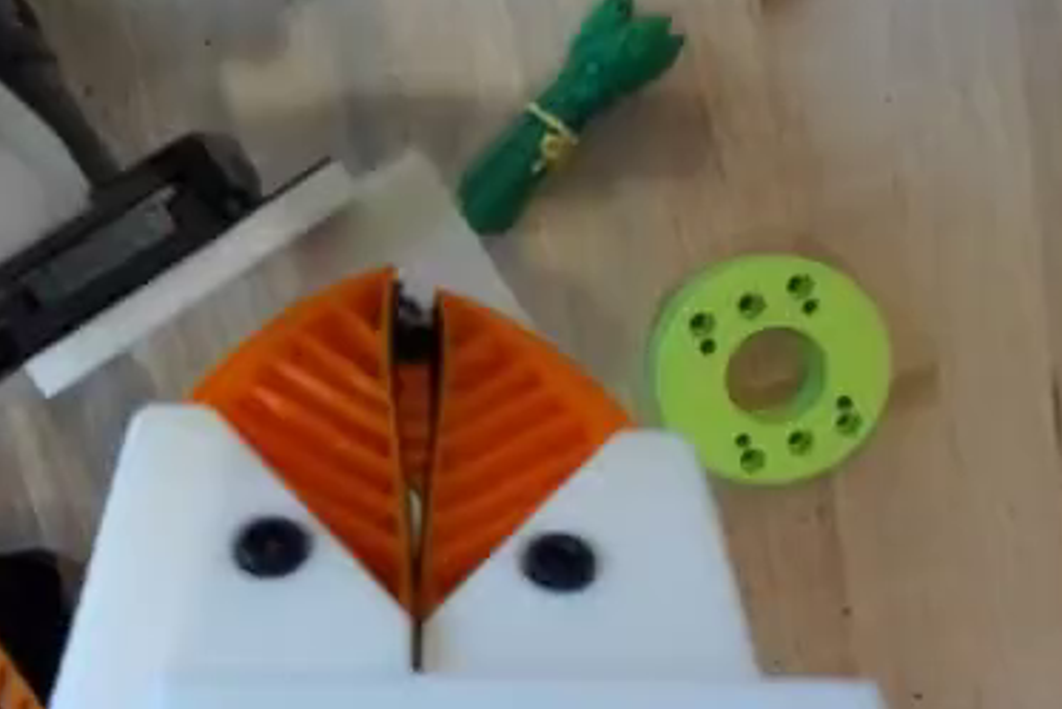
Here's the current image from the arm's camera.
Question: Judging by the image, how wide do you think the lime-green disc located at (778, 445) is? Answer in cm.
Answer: 8.8 centimetres

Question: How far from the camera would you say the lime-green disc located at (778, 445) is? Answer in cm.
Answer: 39.7 centimetres

